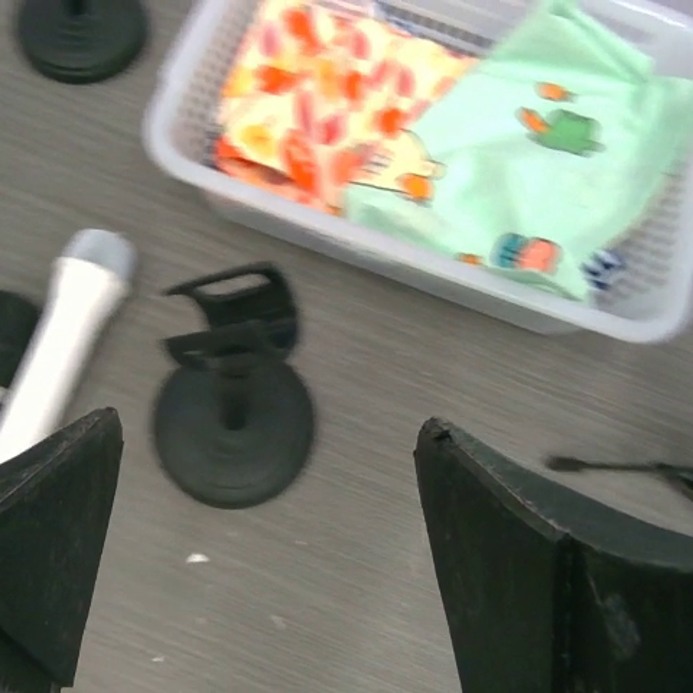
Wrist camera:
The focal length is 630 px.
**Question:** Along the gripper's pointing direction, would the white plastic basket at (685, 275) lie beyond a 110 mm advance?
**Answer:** yes

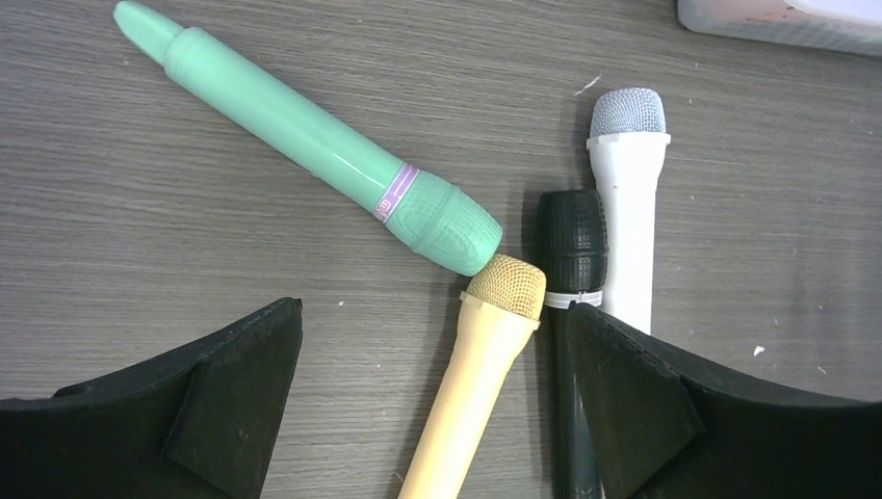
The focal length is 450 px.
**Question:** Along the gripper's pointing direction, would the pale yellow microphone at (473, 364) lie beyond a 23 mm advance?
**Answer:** yes

